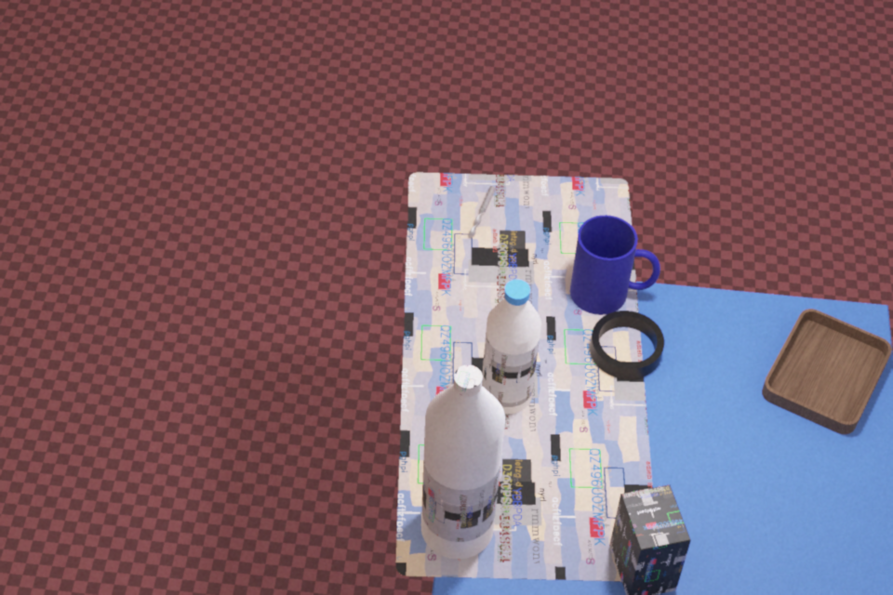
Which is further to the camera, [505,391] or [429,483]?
[505,391]

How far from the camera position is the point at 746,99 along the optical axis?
379.3 cm

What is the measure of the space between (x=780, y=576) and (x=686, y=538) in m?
0.180

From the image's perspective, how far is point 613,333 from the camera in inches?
84.67

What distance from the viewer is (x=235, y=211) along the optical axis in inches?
138.69

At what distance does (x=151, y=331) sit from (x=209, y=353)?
13.6 cm

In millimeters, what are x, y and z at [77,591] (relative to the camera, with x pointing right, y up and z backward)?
(-670, -535, -2936)

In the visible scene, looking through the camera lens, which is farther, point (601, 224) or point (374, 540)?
point (374, 540)

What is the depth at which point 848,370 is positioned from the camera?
2121 millimetres

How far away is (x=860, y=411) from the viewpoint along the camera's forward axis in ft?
6.747

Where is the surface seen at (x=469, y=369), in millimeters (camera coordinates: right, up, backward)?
(24, -77, -1721)

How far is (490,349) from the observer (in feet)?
6.495

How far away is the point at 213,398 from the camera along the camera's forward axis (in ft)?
10.539

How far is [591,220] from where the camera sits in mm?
2124

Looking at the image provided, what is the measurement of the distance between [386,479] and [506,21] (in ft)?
4.395

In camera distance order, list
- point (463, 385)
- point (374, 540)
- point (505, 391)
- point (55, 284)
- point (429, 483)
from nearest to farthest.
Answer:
1. point (463, 385)
2. point (429, 483)
3. point (505, 391)
4. point (374, 540)
5. point (55, 284)

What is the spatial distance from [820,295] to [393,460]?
0.997m
